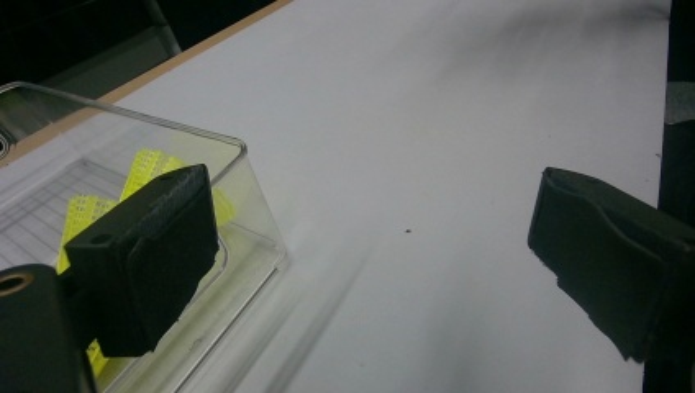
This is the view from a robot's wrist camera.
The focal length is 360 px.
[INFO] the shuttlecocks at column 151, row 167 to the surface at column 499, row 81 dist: 276 millimeters.
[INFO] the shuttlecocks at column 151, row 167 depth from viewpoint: 185 millimeters.
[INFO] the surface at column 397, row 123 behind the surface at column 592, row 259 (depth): 208 millimeters.
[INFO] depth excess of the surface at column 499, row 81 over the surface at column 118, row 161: 43 millimeters.
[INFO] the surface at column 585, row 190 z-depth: 78 millimeters.
